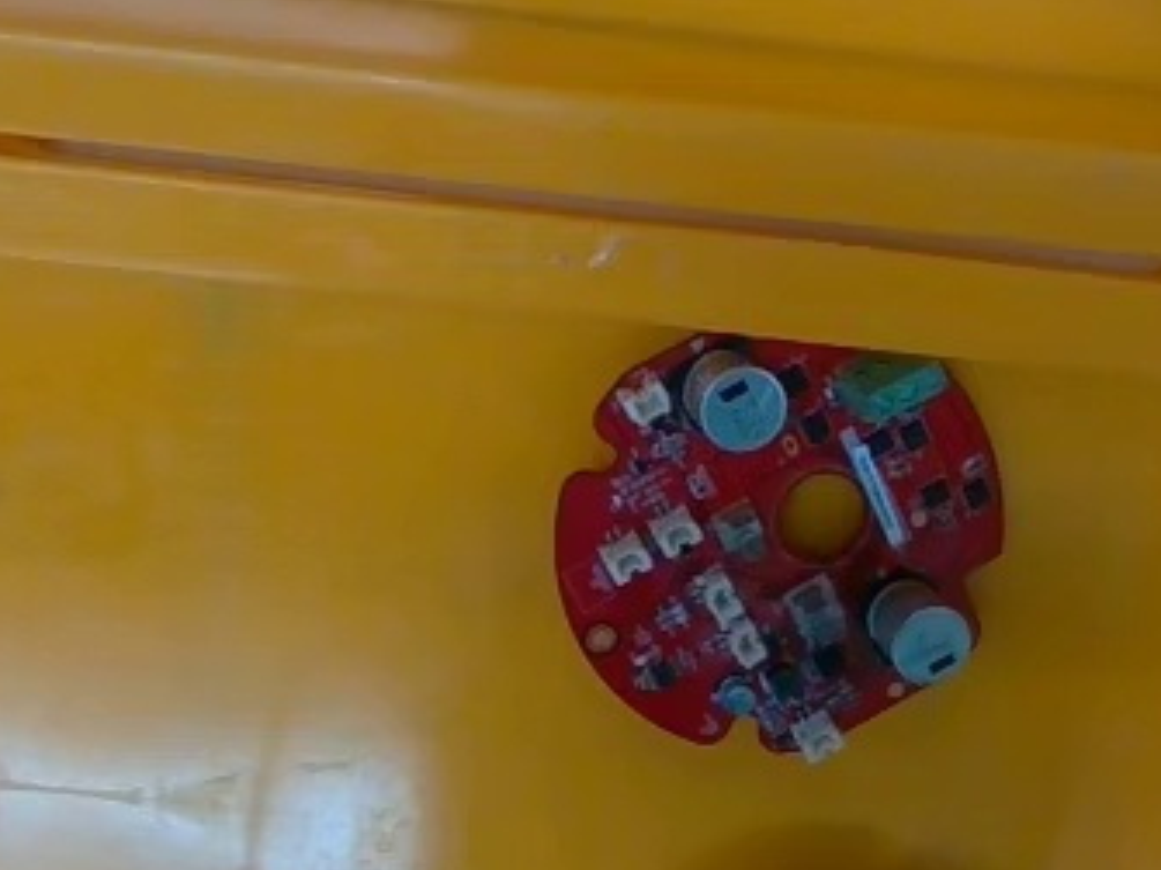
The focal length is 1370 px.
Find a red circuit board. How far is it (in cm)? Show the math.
Pixel: (663, 573)
Opposite edges: (560, 518), (973, 571)
Apparent size = √((973 − 560)² + (571 − 518)²) = 416 px
Real size ≈ 8.6 cm
Depth = focal length × real size / apparent size = 1370 × 8.6 / 416 = 28.3 cm
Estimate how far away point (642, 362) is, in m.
0.256
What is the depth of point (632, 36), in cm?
24.9
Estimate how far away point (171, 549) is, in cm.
27.8
